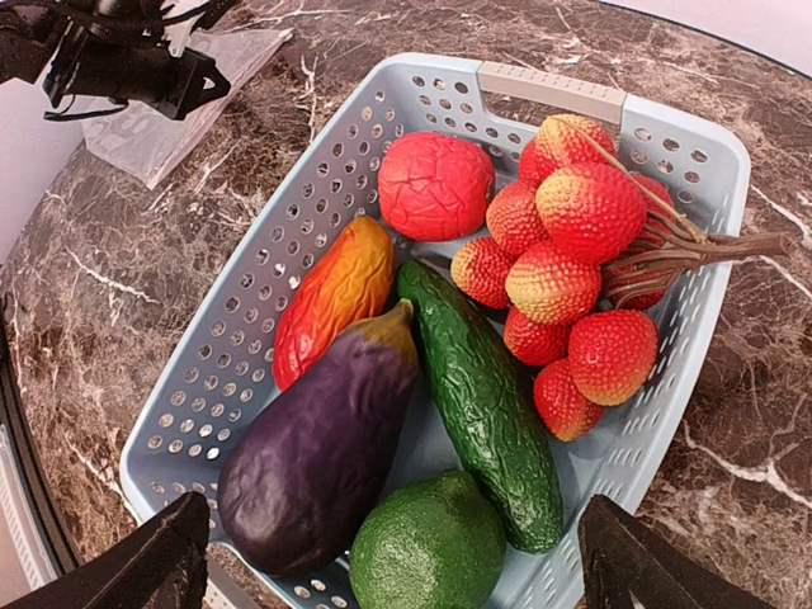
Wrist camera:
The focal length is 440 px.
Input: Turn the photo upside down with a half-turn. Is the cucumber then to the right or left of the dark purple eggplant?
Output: left
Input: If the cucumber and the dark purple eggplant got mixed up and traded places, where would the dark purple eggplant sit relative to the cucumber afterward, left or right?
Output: right
